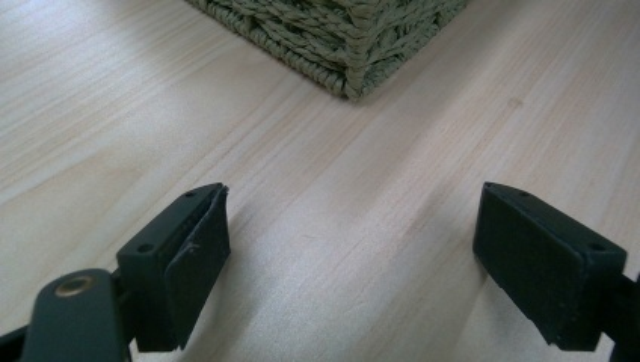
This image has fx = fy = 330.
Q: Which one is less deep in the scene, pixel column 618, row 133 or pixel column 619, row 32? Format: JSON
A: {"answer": "pixel column 618, row 133"}
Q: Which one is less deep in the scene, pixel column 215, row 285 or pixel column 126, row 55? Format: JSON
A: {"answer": "pixel column 215, row 285"}
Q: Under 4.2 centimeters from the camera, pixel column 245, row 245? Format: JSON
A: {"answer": false}
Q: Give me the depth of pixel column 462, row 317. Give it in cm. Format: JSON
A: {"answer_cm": 9.4}
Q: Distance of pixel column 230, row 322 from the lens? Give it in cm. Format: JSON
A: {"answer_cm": 9.3}
